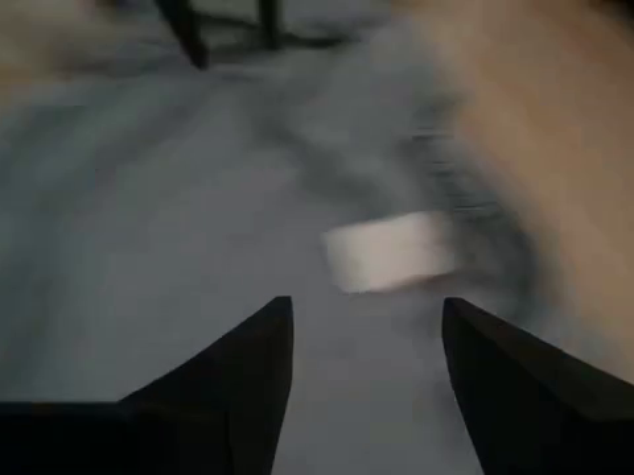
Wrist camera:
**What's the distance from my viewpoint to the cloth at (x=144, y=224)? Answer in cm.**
23.5cm

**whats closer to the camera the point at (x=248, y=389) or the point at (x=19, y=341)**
the point at (x=248, y=389)

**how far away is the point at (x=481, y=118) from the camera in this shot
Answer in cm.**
30.5cm

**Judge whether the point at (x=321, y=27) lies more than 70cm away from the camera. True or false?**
false

